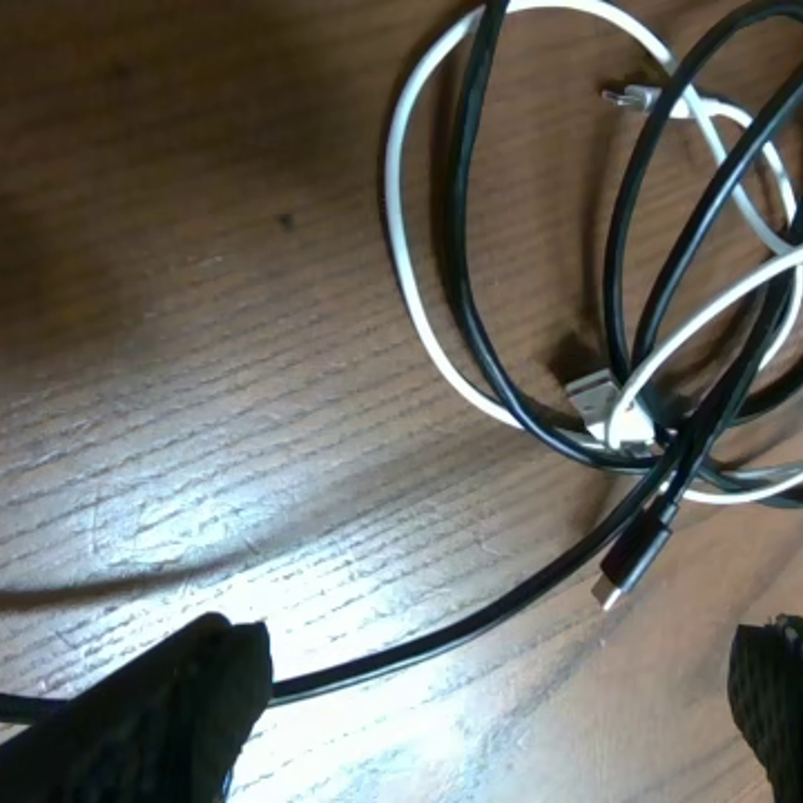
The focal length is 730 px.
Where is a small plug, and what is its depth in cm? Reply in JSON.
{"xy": [636, 549], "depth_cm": 18.3}
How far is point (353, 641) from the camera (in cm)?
17.3
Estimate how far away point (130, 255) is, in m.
0.134
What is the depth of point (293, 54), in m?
0.140
